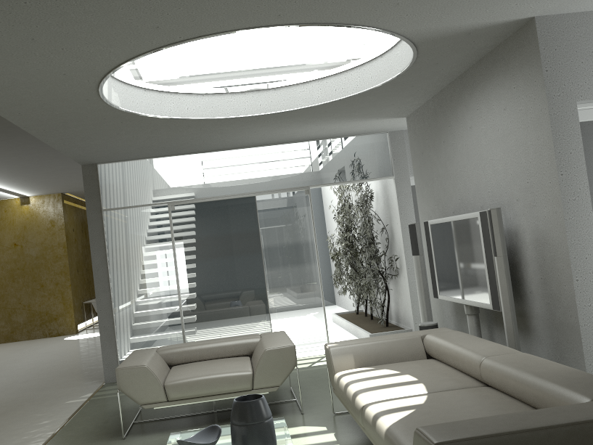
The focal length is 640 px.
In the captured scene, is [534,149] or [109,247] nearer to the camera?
[534,149]

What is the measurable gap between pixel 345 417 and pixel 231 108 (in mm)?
3046

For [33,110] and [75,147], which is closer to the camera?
[33,110]

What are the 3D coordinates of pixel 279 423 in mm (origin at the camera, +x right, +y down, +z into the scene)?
(-119, 1354, 4343)

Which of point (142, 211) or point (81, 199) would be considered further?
point (81, 199)

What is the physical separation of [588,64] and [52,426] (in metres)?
5.33

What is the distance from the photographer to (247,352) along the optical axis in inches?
236

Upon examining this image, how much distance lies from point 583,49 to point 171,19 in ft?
9.02

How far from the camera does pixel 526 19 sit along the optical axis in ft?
14.5

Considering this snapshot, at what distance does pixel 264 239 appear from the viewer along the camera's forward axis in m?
8.04

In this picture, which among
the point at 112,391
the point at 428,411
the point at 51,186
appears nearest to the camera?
the point at 428,411

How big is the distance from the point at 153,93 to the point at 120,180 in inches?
95.5

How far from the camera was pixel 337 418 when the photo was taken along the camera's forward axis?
505cm

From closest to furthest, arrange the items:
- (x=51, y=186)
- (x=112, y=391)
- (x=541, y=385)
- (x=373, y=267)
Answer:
(x=541, y=385), (x=112, y=391), (x=373, y=267), (x=51, y=186)

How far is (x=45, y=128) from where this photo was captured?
5.69m

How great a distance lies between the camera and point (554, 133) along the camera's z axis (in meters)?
4.33

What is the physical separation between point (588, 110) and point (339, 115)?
9.21ft

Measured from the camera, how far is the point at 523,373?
11.1 ft

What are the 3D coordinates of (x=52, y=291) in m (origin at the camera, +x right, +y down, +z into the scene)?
(-5.63, 1.59, 14.65)

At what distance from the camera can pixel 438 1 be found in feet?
12.5

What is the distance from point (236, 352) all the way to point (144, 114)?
7.63ft

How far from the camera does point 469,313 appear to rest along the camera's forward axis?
5684 millimetres

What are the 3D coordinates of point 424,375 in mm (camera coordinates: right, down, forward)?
(833, 1001, 4254)
